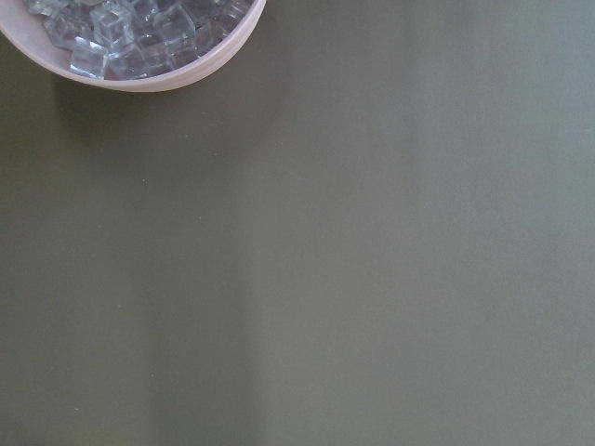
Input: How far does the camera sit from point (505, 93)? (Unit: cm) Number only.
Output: 35.4
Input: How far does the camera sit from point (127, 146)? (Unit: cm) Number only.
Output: 36.1
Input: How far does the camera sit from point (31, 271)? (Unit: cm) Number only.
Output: 36.2
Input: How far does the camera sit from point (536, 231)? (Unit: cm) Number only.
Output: 35.3
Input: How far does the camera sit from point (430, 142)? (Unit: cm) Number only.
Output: 35.5
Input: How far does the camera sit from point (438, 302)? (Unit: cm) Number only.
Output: 35.4
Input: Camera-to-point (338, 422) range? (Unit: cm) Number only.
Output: 35.6
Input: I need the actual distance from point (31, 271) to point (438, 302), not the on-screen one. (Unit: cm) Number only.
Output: 34.2
